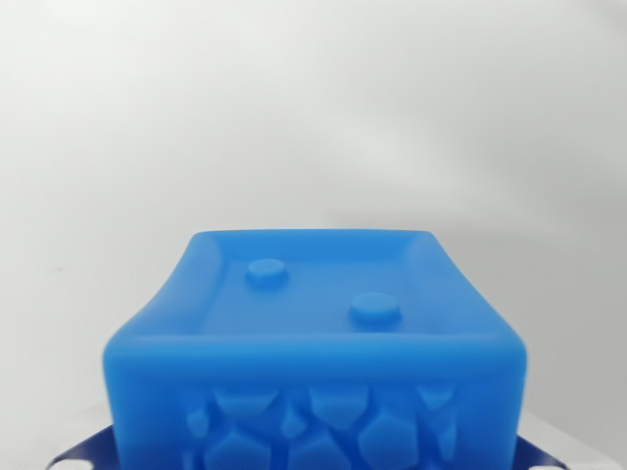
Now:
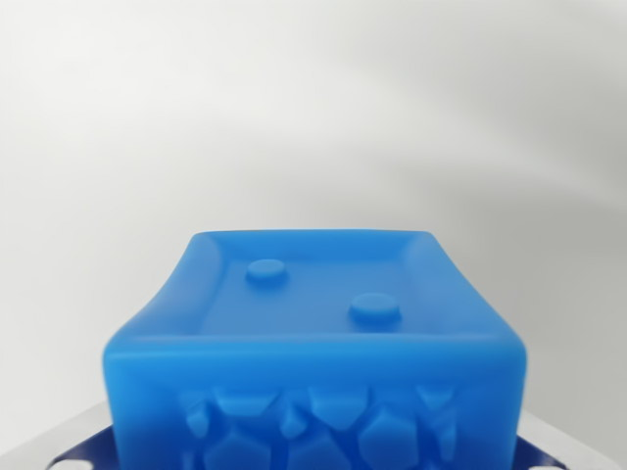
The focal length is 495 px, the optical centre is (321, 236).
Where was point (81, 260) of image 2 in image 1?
out of view
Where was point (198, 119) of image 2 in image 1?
out of view
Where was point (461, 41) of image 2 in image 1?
out of view
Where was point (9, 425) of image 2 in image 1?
out of view
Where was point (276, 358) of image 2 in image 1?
moved
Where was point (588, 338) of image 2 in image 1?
hidden
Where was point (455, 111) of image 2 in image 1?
[62, 32]
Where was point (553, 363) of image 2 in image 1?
hidden
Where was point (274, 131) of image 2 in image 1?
out of view
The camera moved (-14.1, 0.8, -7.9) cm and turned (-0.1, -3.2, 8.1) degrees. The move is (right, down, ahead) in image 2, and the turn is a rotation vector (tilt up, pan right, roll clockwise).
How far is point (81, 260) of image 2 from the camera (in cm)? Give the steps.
Match in image 1: out of view, so can't triangulate
Depth ≈ 25.5 cm
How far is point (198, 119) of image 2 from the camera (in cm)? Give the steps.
Match in image 1: out of view, so can't triangulate
Depth ≈ 23.6 cm
